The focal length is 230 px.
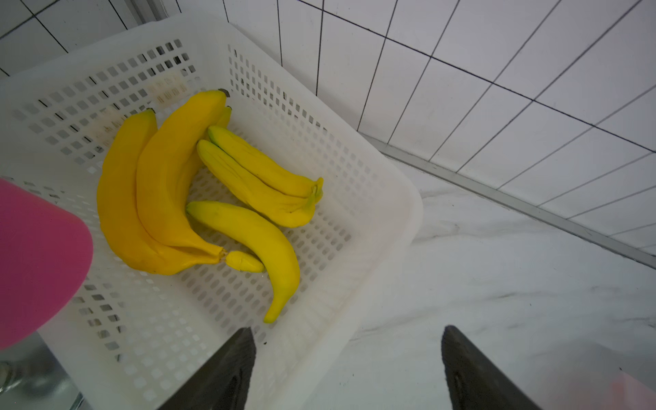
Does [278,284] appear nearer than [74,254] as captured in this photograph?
No

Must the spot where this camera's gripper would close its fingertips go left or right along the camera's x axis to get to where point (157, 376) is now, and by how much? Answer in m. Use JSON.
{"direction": "left", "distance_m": 0.132}

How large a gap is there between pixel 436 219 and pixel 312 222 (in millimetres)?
181

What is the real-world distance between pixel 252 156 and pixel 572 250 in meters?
0.495

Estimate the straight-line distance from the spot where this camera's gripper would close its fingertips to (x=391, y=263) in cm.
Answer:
11.1

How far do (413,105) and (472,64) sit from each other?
0.270 feet

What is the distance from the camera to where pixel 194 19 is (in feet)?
0.924

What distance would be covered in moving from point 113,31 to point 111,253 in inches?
12.88

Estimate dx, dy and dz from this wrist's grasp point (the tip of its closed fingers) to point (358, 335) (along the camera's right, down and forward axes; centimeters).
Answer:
(2.2, 8.8, 16.7)

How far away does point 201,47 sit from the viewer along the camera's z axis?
30.3cm

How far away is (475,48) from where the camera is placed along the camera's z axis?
248 mm

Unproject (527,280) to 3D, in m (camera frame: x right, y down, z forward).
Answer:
(0.269, 0.100, 0.327)

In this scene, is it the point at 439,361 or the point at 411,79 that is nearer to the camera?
the point at 439,361

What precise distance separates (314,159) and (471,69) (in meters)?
0.208

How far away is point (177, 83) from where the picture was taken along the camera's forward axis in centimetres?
30.2

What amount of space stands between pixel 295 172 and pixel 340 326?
207 mm

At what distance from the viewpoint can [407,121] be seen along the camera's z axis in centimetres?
35.3

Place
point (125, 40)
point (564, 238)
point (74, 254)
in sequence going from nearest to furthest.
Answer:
1. point (74, 254)
2. point (125, 40)
3. point (564, 238)

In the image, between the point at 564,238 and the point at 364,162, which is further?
the point at 564,238

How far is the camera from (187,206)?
10.23 inches

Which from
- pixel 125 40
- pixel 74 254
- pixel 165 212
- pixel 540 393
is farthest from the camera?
pixel 540 393

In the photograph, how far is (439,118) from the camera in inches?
12.96

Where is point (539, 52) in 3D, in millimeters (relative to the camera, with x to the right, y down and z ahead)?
(202, -145, 230)

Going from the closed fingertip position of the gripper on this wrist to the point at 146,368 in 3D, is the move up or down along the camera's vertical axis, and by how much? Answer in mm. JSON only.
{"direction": "down", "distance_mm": 56}

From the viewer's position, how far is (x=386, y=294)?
0.284 meters

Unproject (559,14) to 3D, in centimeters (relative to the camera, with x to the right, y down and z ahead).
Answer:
(19.7, -16.1, 20.4)

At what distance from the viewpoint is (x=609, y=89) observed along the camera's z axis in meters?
0.233
